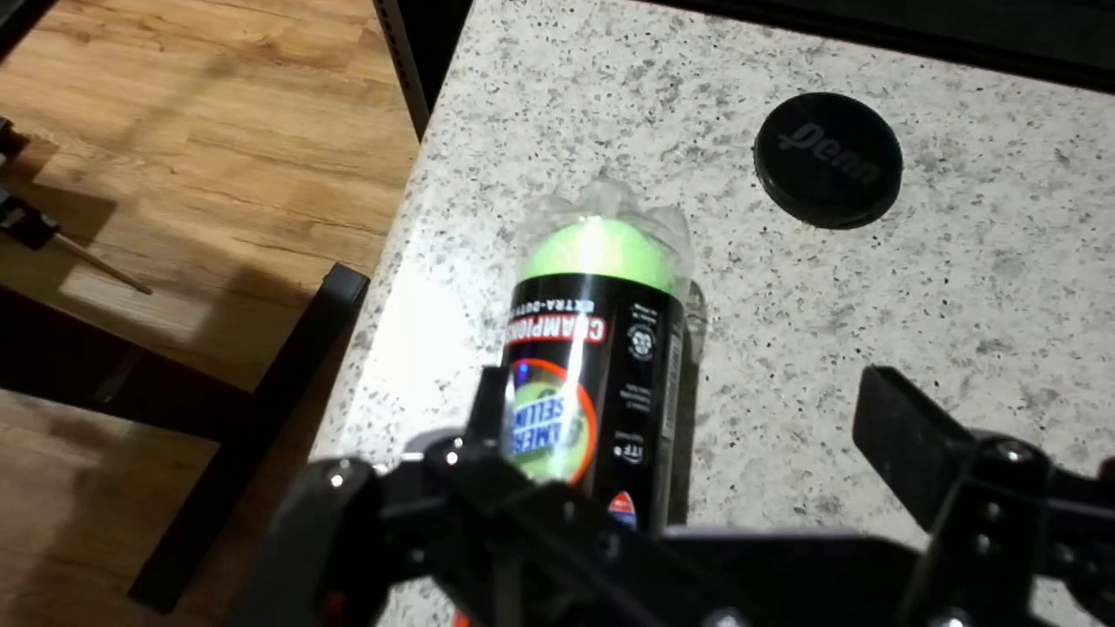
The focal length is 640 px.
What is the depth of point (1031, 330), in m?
0.318
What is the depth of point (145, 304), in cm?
119.9
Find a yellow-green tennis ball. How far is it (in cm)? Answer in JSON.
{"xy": [598, 246], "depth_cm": 24.1}
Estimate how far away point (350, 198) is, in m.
1.292
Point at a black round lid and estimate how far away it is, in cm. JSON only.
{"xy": [826, 144], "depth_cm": 33.8}
